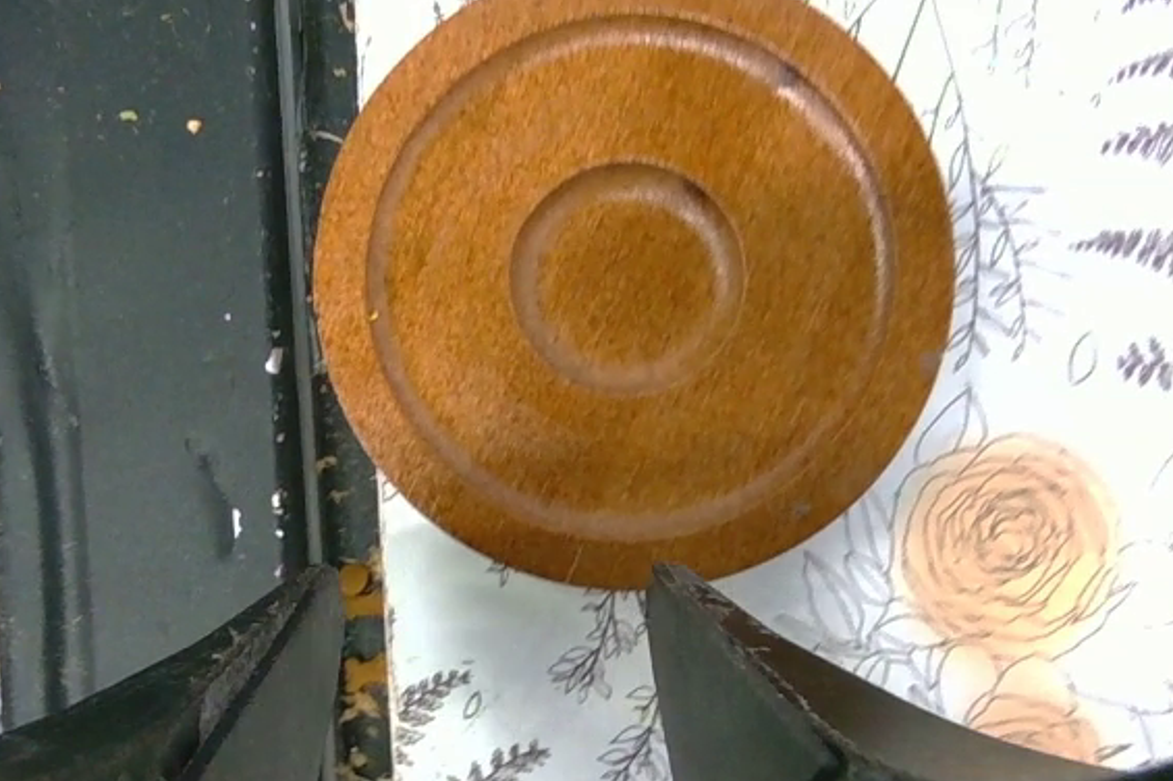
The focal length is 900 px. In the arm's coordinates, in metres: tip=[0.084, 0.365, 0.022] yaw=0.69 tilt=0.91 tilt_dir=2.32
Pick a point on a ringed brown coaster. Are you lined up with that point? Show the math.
Ringed brown coaster: pixel (634, 275)
Spot straight below the gripper: (500, 577)
Offset right in the image ≈ 0.025 m
Offset up in the image ≈ 0.055 m
Image right, in the arm's axes = (cos(yaw), sin(yaw)) = (cos(0.69), sin(0.69)) = (0.771, 0.637)
Image up, in the arm's axes = (-sin(yaw), cos(yaw)) = (-0.637, 0.771)
Move = offset right · image right + offset up · image up = 0.025 · (0.771, 0.637) + 0.055 · (-0.637, 0.771) = (-0.016, 0.058) m
Target = tip + move = (0.084, 0.365) + (-0.016, 0.058) = (0.068, 0.423) m
Distance to move = √((-0.016)² + 0.058²) = 0.060 m
Lined up (within 0.02 m)? 0.060 ≥ 0.02, so no
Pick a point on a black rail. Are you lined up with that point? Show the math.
Black rail: pixel (127, 341)
Spot straight below the gripper: (500, 577)
Offset right in the image ≈ -0.070 m
Offset up in the image ≈ 0.045 m
Image right, in the arm's axes = (cos(yaw), sin(yaw)) = (cos(0.69), sin(0.69)) = (0.771, 0.637)
Image up, in the arm's axes = (-sin(yaw), cos(yaw)) = (-0.637, 0.771)
Move = offset right · image right + offset up · image up = -0.070 · (0.771, 0.637) + 0.045 · (-0.637, 0.771) = (-0.083, -0.010) m
Target = tip + move = (0.084, 0.365) + (-0.083, -0.010) = (0.001, 0.355) m
Distance to move = √((-0.083)² + (-0.010)²) = 0.084 m
Lined up (within 0.02 m)? 0.084 ≥ 0.02, so no
